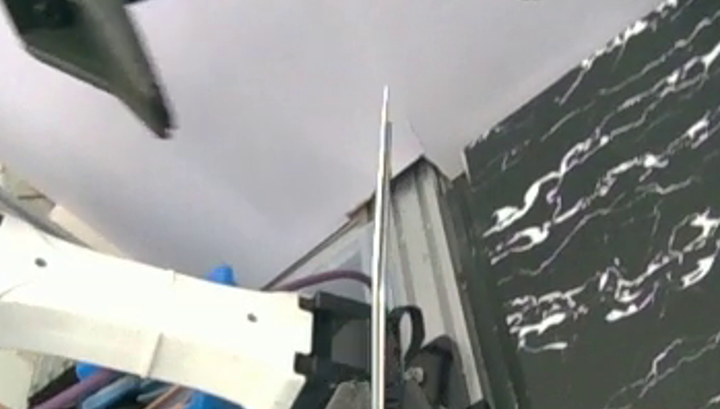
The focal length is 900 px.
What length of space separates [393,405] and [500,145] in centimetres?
67.3

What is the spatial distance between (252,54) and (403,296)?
0.24 metres

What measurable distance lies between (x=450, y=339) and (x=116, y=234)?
370 mm

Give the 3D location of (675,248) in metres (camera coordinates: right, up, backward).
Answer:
(0.207, -0.029, -0.579)

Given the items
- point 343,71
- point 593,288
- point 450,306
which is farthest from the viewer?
point 343,71

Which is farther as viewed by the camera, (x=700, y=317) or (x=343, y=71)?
(x=343, y=71)

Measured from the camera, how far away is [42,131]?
0.80m

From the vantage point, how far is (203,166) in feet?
2.73

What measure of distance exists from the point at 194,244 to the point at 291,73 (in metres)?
0.21

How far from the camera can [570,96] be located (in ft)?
2.50

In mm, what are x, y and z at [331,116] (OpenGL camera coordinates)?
(-25, 76, -807)

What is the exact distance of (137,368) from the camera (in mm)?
503

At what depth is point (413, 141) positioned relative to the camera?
0.83 meters

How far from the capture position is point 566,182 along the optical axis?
69.6cm

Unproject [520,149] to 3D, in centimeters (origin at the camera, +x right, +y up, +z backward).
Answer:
(13.7, 4.5, -76.4)

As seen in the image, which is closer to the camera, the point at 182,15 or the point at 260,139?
the point at 182,15

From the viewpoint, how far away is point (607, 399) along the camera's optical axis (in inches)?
21.35

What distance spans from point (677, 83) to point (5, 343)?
1.646 ft

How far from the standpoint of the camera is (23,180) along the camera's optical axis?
32.43 inches

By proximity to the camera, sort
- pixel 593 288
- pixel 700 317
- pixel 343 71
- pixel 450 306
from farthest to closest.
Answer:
pixel 343 71 → pixel 450 306 → pixel 593 288 → pixel 700 317

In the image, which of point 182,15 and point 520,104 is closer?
point 182,15

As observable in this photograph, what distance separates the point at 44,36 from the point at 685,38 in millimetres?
579

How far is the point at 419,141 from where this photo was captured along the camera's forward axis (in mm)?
832
